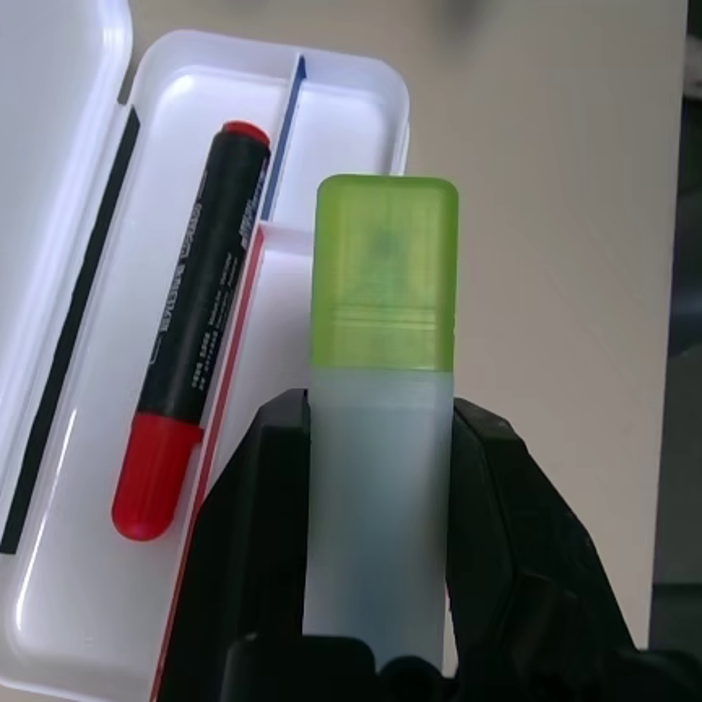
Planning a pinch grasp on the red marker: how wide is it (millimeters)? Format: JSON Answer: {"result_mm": 16}
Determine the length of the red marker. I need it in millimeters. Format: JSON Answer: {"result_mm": 122}
